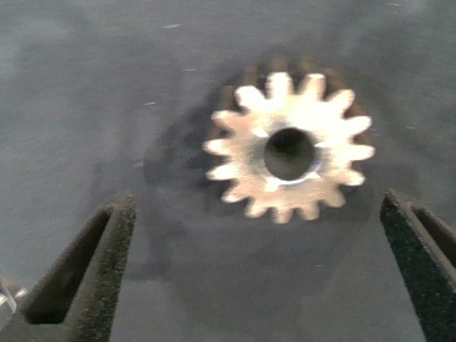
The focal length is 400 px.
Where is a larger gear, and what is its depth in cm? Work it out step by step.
Location: (280, 159)
Edge pixels: (211, 153), (353, 140)
Apparent size = √((353 - 211)² + (153 - 140)²) = 143 px
Real size ≈ 3.6 cm
Distance = focal length · real size / apparent size = 400 · 3.6 / 143 = 10.1 cm
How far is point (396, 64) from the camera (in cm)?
11.0
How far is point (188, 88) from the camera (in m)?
0.117
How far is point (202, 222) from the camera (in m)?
0.142
